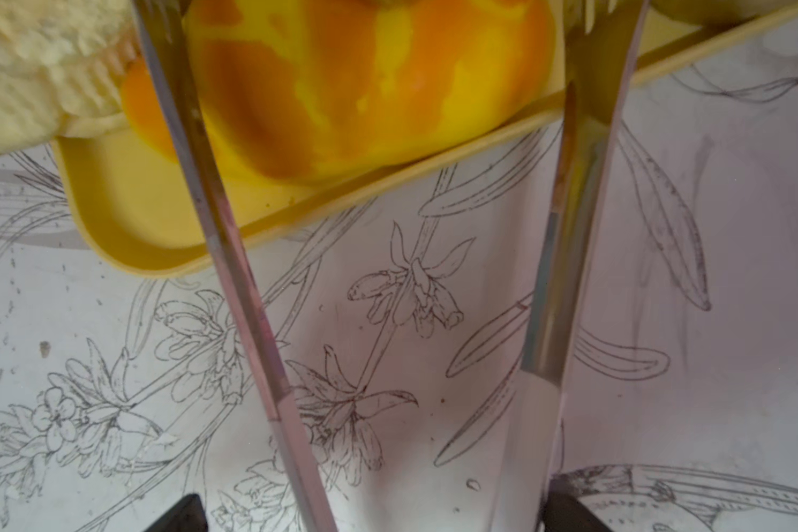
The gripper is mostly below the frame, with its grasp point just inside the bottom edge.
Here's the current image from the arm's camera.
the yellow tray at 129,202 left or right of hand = left
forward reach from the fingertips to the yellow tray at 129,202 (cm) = 7.3
